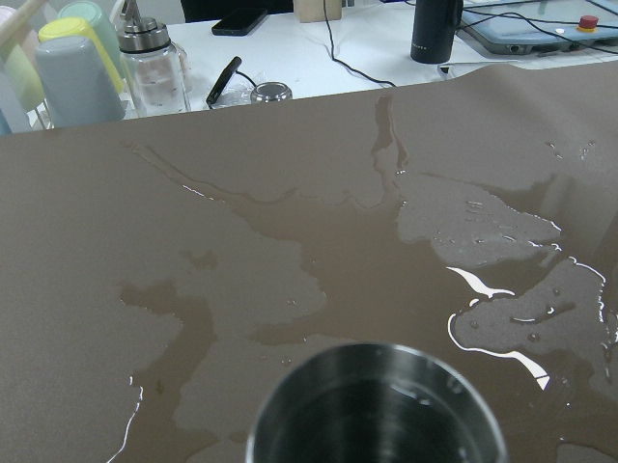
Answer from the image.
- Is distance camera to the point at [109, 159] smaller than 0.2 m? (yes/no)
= no
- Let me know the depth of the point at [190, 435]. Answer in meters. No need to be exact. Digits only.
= 0.20
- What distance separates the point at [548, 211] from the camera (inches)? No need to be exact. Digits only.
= 12
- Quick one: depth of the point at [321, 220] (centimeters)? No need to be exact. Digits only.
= 32
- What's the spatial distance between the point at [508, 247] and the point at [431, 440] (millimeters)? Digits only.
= 209
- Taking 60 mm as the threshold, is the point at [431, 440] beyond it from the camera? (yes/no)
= yes
